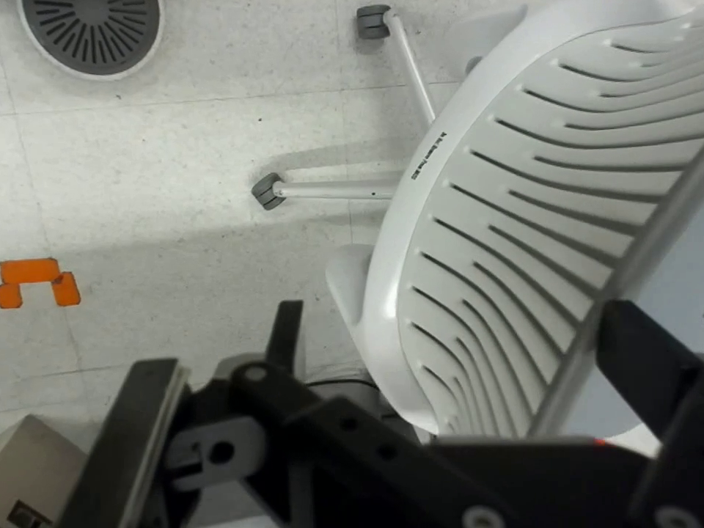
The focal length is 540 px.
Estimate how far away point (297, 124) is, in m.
1.077
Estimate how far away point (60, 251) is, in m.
1.074
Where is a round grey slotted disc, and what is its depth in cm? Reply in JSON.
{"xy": [95, 30], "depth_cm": 96.6}
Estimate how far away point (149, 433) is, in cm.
9.4
